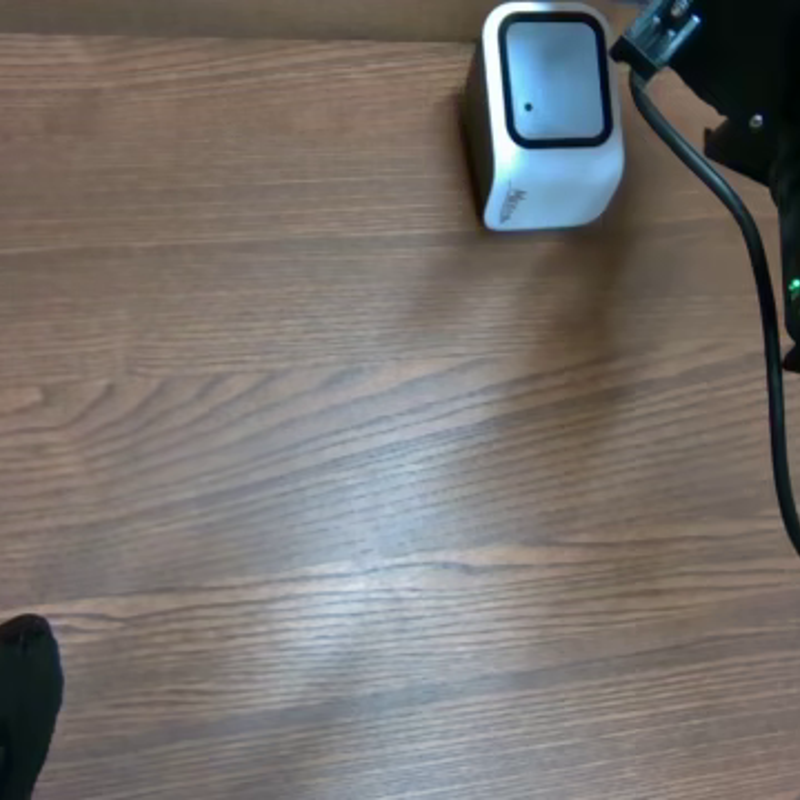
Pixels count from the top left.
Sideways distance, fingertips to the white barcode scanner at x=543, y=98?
Measured left/right from the fingertips, the white barcode scanner at x=543, y=98 sits 7.3 cm right.
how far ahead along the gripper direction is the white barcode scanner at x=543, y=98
The approach depth from the fingertips to the white barcode scanner at x=543, y=98 is about 41.6 cm.
